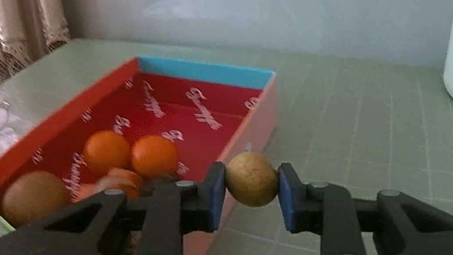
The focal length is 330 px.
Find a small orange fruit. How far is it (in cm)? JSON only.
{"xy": [155, 156], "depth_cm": 24.8}
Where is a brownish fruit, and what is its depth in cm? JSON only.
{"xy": [250, 176], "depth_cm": 12.4}
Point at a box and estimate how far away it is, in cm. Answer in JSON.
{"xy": [216, 110], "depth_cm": 35.4}
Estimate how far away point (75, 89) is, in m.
0.428
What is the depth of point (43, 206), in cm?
19.1
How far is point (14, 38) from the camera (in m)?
0.579
